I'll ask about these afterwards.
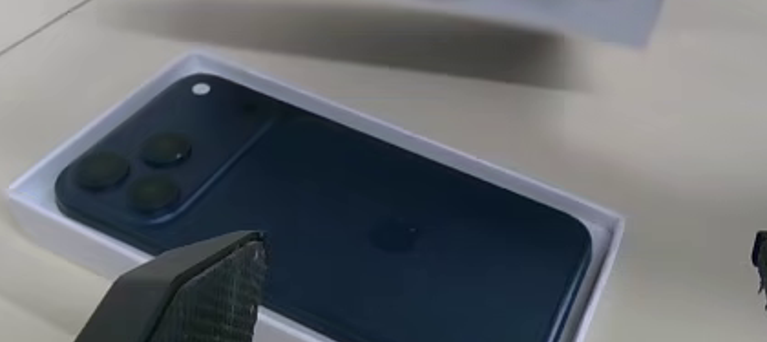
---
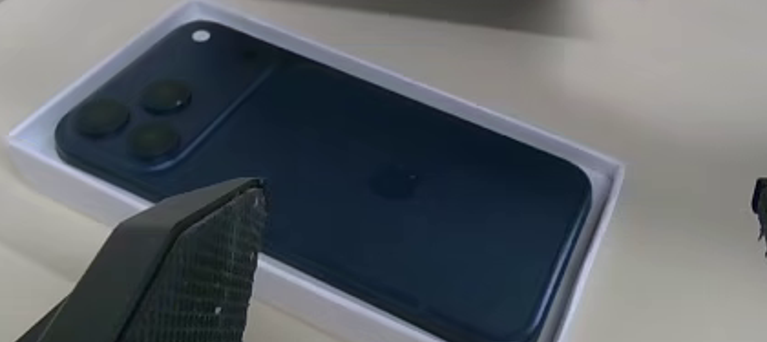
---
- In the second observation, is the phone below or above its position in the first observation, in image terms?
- Above.
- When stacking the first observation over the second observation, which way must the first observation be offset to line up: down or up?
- Up.
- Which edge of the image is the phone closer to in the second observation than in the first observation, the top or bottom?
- Top.
